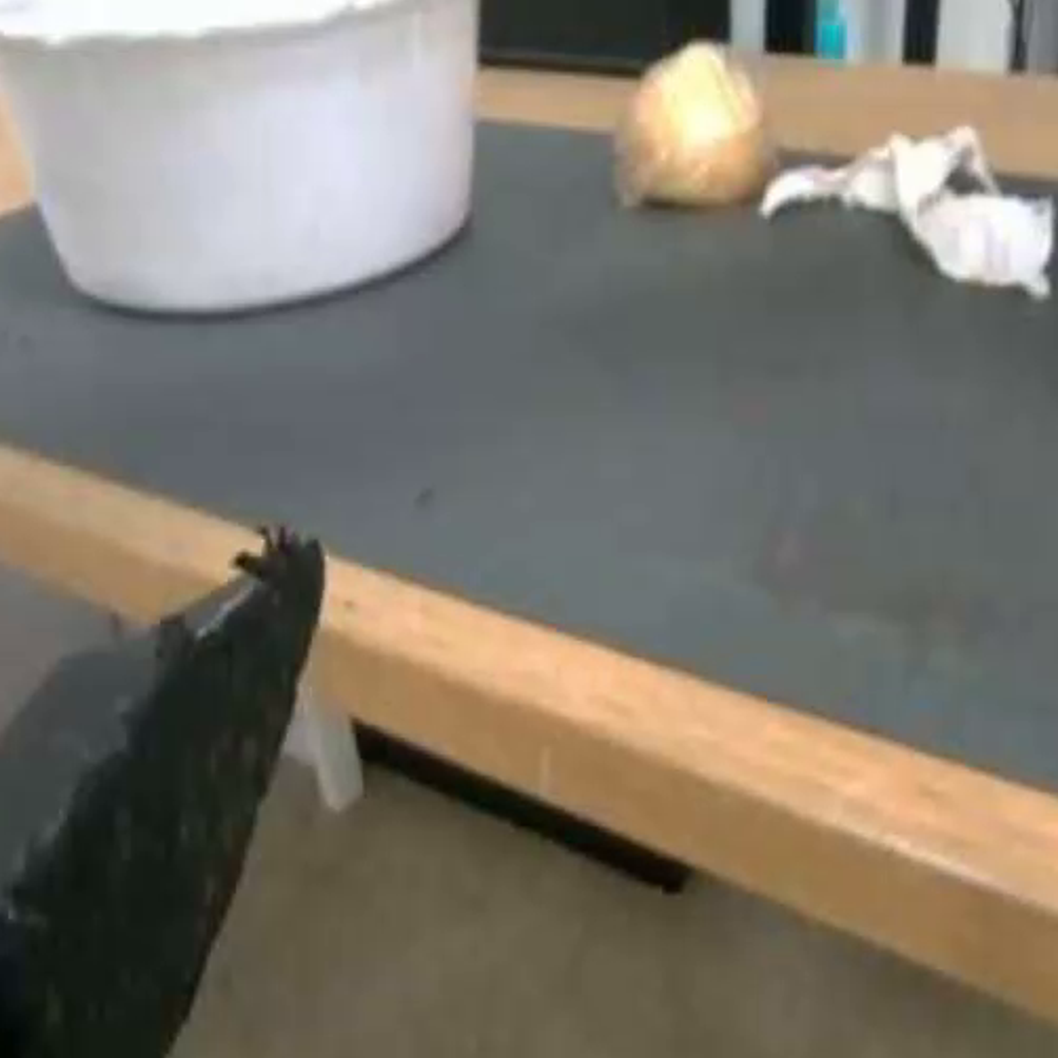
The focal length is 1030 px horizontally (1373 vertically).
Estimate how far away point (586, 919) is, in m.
1.24
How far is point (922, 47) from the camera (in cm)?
144.1
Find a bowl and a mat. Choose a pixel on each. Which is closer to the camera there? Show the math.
Bowl: at (237, 112), depth ≈ 39.0 cm
Mat: at (753, 445), depth ≈ 33.9 cm
Comparison: 33.9 < 39.0
Closer to the camera: mat
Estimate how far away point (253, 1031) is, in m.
1.13
